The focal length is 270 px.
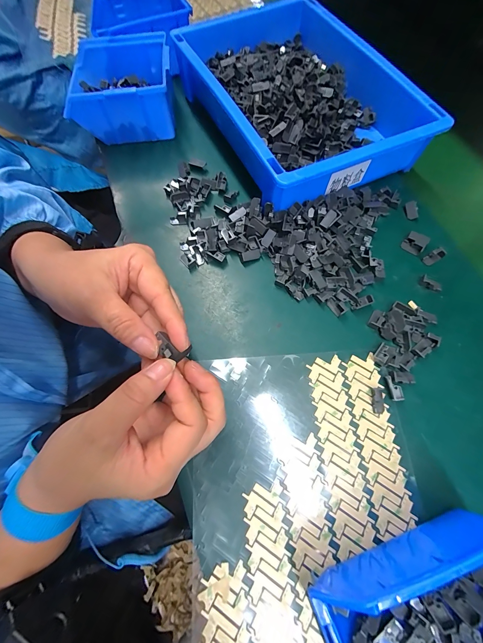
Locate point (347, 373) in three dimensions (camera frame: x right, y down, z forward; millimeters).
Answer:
(100, 49, 255)

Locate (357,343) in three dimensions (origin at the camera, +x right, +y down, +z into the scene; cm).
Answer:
(11.5, 2.2, 26.7)

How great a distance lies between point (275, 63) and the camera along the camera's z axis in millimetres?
339

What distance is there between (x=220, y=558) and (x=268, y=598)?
1.64 inches

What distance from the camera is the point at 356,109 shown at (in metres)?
0.357

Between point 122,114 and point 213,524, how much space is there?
0.448m

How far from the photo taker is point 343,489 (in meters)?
0.220

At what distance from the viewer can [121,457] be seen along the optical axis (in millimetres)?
149

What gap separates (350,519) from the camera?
0.213 m

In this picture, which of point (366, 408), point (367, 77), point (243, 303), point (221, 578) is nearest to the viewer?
point (221, 578)

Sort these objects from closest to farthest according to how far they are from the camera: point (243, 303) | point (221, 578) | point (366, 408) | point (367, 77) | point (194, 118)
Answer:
1. point (221, 578)
2. point (366, 408)
3. point (243, 303)
4. point (367, 77)
5. point (194, 118)

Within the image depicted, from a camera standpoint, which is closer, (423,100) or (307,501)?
(307,501)

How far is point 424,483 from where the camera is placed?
0.220 metres

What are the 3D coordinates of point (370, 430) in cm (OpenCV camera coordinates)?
(11.3, 9.6, 23.6)

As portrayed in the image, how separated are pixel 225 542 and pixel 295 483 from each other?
6.9 cm

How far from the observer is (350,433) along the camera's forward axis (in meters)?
0.236

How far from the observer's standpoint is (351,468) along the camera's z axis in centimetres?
22.6

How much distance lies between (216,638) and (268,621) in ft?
0.122

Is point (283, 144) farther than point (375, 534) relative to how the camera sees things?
Yes

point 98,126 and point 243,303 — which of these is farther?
point 98,126

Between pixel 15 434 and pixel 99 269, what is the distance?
139 mm

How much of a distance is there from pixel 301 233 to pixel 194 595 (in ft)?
2.088

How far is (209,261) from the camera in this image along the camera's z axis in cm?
30.5
